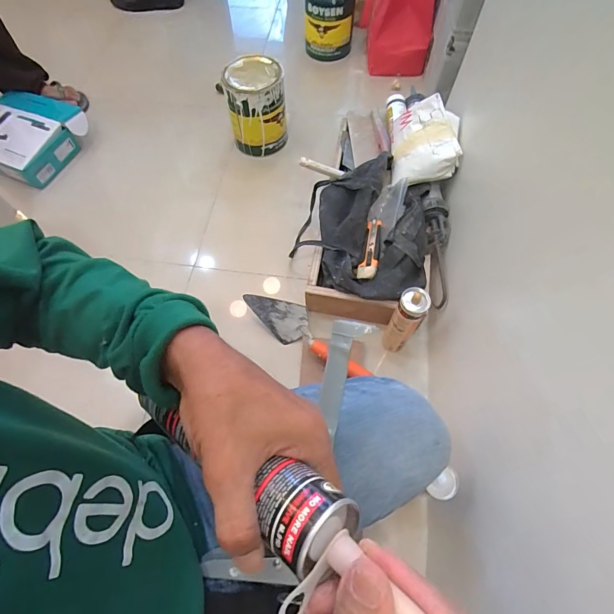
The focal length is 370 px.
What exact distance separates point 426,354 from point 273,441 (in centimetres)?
64.7

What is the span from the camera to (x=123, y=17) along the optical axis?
142.4 cm

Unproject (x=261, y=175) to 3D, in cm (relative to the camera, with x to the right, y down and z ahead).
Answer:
(-14.5, -41.8, 116.5)

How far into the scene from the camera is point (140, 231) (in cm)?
160.4

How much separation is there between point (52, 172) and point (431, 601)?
1285 mm

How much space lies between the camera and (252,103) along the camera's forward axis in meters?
0.92

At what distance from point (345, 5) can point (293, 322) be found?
3.292 ft

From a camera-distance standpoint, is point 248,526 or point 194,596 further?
point 194,596

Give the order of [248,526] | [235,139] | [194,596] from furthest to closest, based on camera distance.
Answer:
[235,139] → [194,596] → [248,526]

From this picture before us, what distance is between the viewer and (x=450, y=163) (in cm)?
75.9

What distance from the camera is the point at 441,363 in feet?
2.60

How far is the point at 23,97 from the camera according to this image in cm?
110.9

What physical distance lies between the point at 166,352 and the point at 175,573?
0.25 metres

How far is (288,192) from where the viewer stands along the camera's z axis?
1.23 metres

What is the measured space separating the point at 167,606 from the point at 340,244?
64.8cm

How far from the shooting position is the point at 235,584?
408 mm

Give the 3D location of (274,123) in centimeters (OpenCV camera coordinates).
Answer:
(-9.0, -50.2, 99.6)

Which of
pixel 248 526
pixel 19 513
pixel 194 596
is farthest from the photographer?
pixel 194 596

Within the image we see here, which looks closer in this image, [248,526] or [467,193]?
[248,526]

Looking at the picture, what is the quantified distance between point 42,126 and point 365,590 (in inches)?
52.05

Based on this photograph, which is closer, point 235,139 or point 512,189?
point 512,189

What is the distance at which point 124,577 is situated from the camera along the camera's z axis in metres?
0.32

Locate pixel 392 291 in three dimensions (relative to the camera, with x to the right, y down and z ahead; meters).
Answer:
(0.169, -0.032, 0.747)
